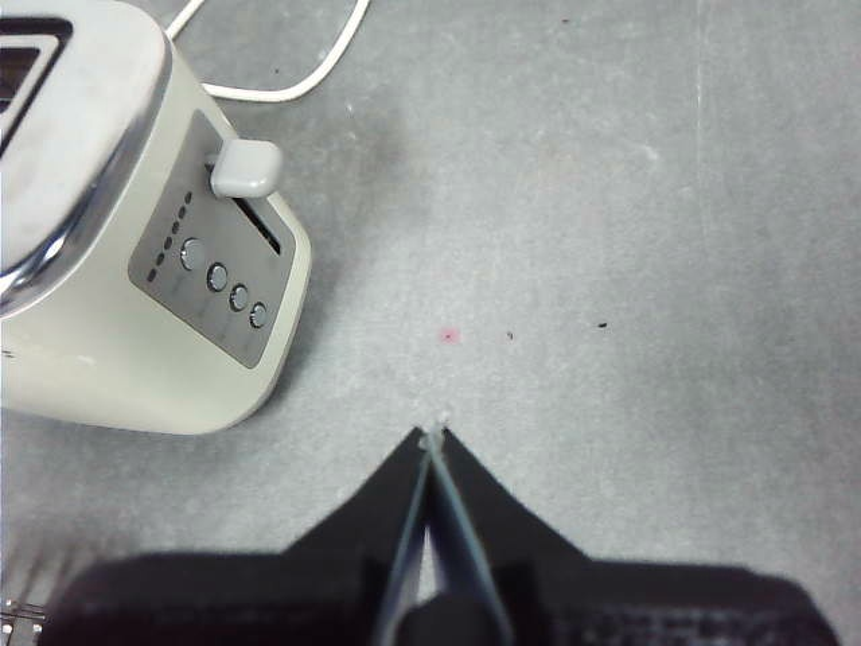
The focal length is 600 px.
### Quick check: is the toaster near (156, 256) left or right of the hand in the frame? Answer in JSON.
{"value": "left"}

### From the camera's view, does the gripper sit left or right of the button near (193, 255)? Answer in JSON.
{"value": "right"}

